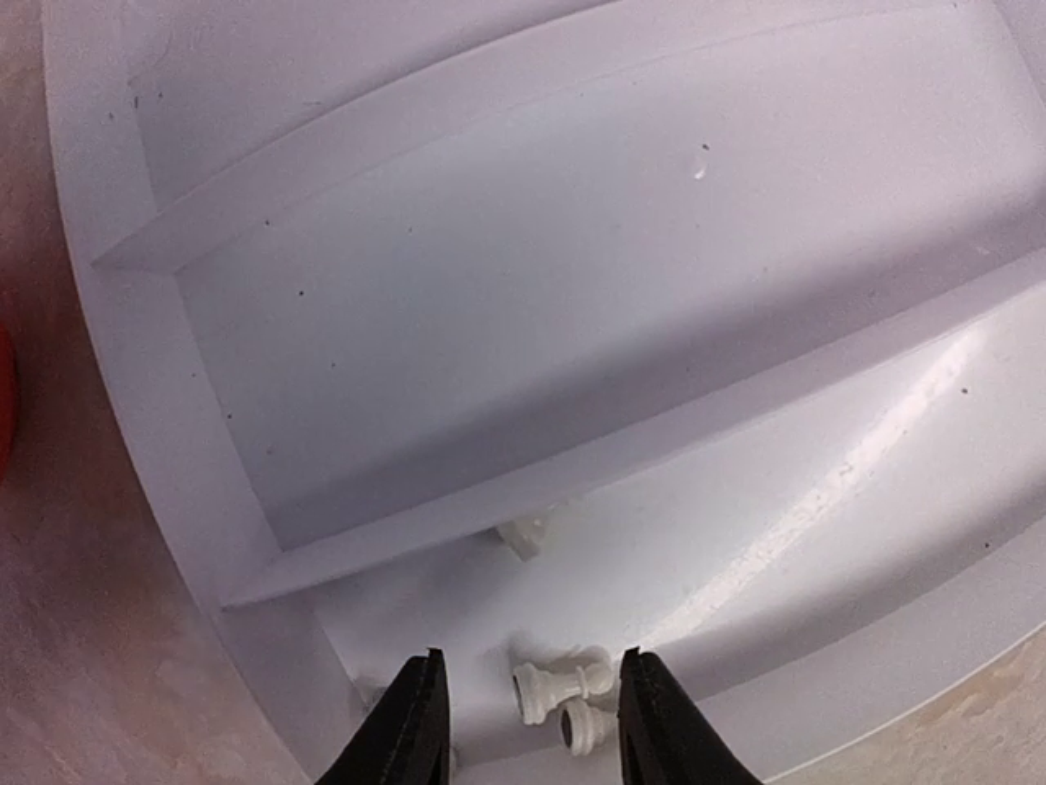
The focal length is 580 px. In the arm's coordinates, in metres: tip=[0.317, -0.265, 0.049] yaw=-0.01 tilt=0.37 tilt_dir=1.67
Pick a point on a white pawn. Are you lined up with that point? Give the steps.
White pawn: pixel (543, 690)
Where the gripper would land: (538, 589)
Offset right in the image: about 0.001 m
Offset up in the image: about -0.027 m
Image right, in the arm's axes = (cos(yaw), sin(yaw)) = (cos(-0.01), sin(-0.01)) = (1.000, -0.010)
Image up, in the arm's axes = (-sin(yaw), cos(yaw)) = (0.010, 1.000)
Move = offset right * image right + offset up * image up = 0.001 * (1.000, -0.010) + (-0.027) * (0.010, 1.000) = (0.001, -0.027) m
Goal = tip + move = (0.317, -0.265) + (0.001, -0.027) = (0.318, -0.292) m
Length of the move = sqrt(0.001^2 + (-0.027)^2) = 0.027 m
Lined up (within 0.02 m)? 0.027 >= 0.02, so no
